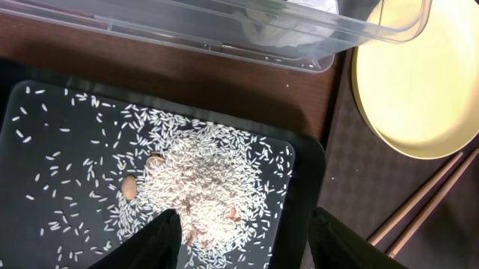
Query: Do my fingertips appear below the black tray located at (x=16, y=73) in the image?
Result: Yes.
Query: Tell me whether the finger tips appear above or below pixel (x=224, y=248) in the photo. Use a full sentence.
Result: In the photo, the finger tips are above pixel (x=224, y=248).
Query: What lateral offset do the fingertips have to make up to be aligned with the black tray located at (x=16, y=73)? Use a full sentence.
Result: The arm's lateral step to align the jaws with the black tray located at (x=16, y=73) is 16.6 centimetres to the left.
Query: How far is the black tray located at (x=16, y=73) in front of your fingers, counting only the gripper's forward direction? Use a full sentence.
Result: In the pointing direction, the distance still to close between the jaws and the black tray located at (x=16, y=73) is 10.8 centimetres.
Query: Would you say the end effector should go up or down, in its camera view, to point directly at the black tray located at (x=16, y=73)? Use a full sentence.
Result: In the camera picture, the jaws need to travel toward the black tray located at (x=16, y=73) by going up.
